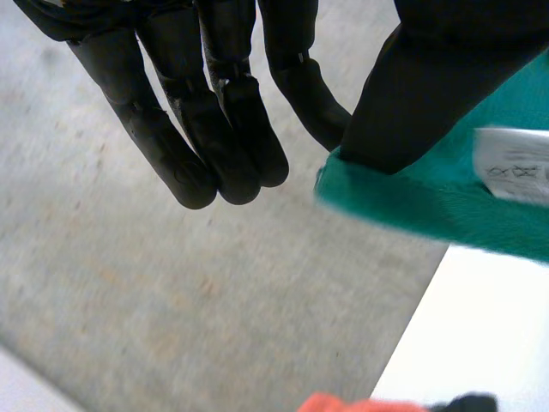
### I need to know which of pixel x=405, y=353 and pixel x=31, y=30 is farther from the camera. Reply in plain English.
The farther one is pixel x=31, y=30.

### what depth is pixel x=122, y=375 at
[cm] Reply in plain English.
About 66.0 centimetres from the camera.

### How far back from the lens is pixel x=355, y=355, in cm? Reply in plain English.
Its depth is about 71.1 centimetres.

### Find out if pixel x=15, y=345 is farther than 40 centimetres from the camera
yes

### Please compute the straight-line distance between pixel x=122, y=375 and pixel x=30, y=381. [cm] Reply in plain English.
The distance is about 16.2 centimetres.

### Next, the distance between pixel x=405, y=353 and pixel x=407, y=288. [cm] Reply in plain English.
I get 14.3 centimetres.

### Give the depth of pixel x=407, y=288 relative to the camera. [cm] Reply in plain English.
About 76.0 centimetres from the camera.

